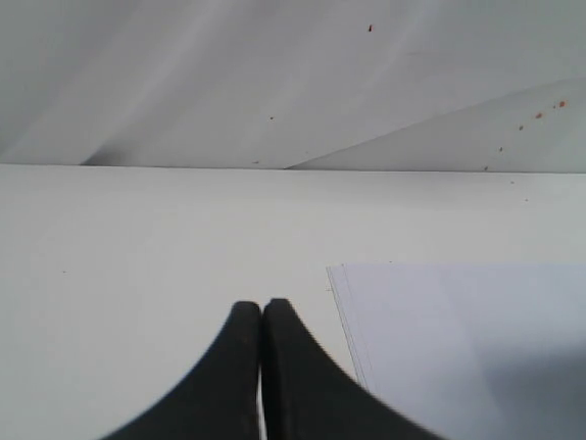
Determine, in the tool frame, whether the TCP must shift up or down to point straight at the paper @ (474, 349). down
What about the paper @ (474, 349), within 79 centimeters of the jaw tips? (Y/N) Y
